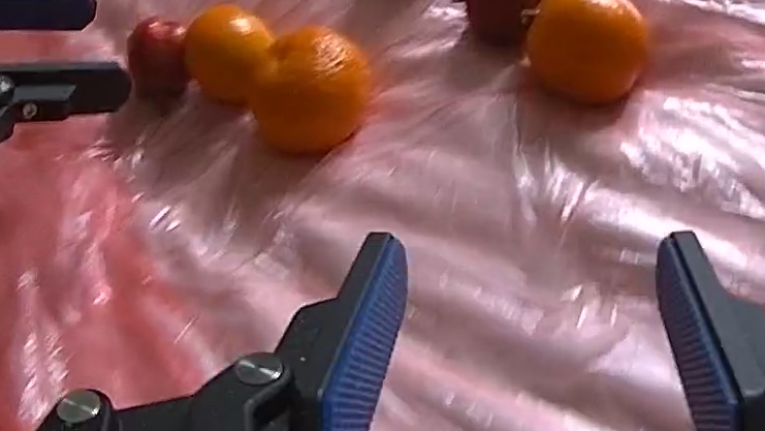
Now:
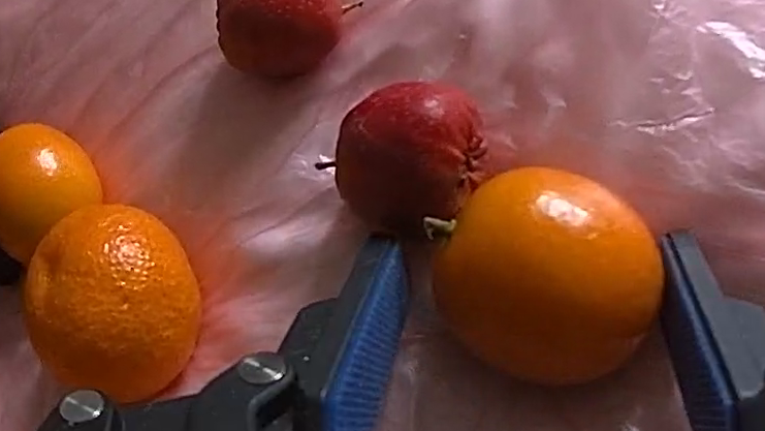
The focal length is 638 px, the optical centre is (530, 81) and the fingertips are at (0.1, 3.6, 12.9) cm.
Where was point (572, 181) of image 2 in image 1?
out of view
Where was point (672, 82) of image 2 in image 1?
out of view
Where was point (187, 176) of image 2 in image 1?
[353, 28]
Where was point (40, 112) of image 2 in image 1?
[227, 2]
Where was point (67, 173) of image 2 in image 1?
[257, 32]
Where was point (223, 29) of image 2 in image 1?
out of view
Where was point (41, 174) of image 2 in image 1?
[237, 33]
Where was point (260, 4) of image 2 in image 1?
out of view
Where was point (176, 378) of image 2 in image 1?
[351, 132]
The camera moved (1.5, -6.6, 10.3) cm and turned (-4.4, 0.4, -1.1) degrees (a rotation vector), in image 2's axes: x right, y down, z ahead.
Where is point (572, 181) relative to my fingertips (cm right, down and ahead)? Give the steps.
In image 1: out of view, so can't triangulate
Depth ~ 11.1 cm
Right of the camera = (x - centre x) * depth / focal length = (572 - 530) * 11.1 / 638 = 0.7 cm
Down from the camera = (y - centre y) * depth / focal length = (181 - 81) * 11.1 / 638 = 1.7 cm
Offset = (right, down, depth) - fingertips = (0.7, 1.7, 11.1) - (0.1, 3.6, 12.9) = (0.6, -1.9, -1.8) cm
Between the fingers? no
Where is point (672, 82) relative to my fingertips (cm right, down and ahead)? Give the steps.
In image 1: out of view, so can't triangulate
Depth ~ 13.7 cm
Right of the camera = (x - centre x) * depth / focal length = (672 - 530) * 13.7 / 638 = 3.0 cm
Down from the camera = (y - centre y) * depth / focal length = (82 - 81) * 13.7 / 638 = 0.0 cm
Offset = (right, down, depth) - fingertips = (3.0, 0.0, 13.7) - (0.1, 3.6, 12.9) = (2.9, -3.6, 0.8) cm
Between the fingers? no
